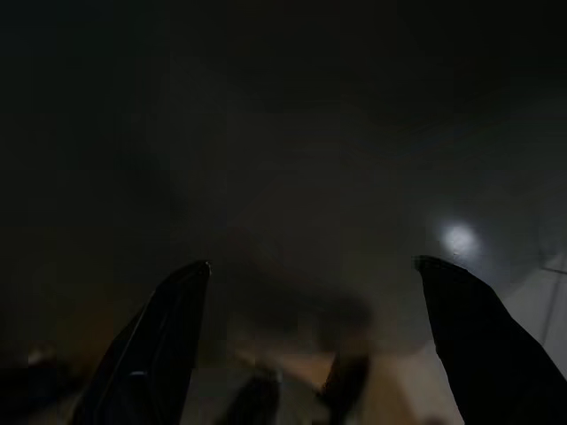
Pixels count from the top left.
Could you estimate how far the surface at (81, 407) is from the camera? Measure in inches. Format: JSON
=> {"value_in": 2.5}
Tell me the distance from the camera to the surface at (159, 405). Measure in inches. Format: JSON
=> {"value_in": 2.9}
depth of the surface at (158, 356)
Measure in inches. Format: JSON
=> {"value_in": 2.8}
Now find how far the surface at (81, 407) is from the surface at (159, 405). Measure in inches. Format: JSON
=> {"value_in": 0.6}
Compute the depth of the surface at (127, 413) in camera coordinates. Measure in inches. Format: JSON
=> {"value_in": 2.7}
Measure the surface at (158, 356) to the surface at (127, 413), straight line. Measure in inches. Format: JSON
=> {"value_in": 0.4}
